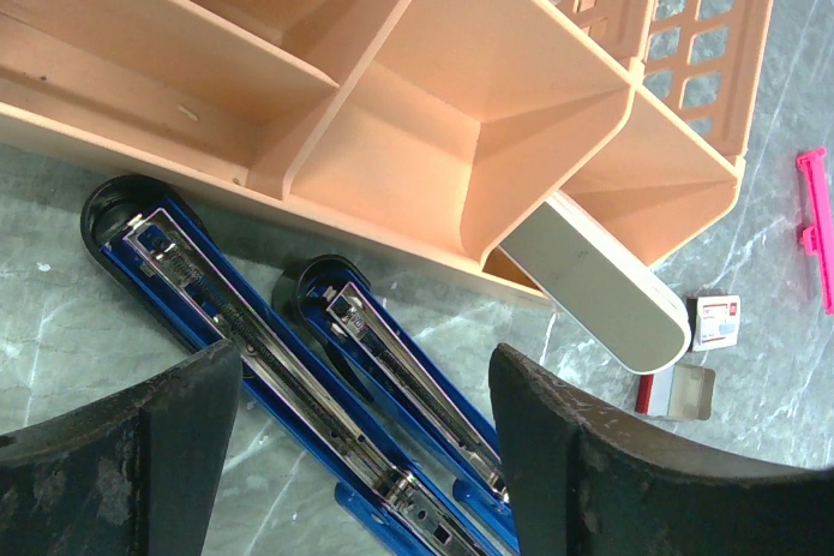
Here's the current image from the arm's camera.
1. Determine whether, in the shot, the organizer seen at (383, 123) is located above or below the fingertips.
above
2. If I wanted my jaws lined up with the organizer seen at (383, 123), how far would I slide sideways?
right: 0.5 centimeters
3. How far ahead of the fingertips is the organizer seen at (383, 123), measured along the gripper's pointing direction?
about 7.6 centimeters
